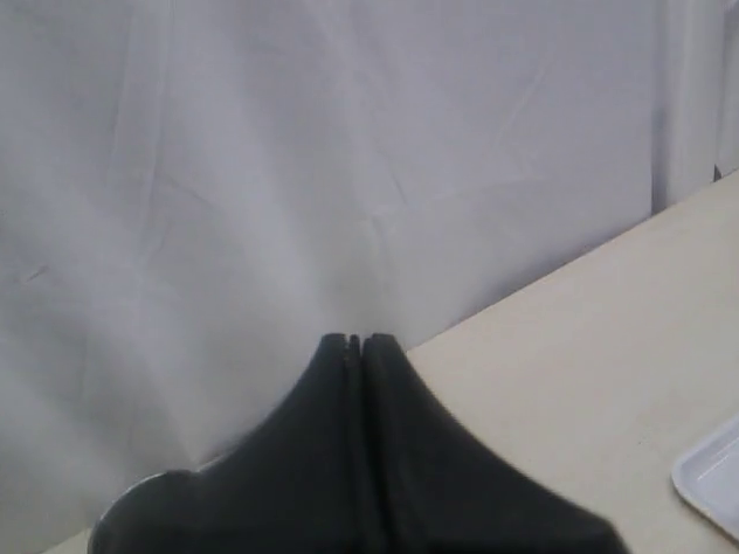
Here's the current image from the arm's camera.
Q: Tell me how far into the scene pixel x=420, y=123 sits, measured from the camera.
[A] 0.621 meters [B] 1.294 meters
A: [A] 0.621 meters
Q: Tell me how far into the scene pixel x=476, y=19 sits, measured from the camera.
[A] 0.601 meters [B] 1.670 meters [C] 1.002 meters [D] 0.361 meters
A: [A] 0.601 meters
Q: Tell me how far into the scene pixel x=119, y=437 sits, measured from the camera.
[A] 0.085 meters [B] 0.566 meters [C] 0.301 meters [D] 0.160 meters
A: [B] 0.566 meters
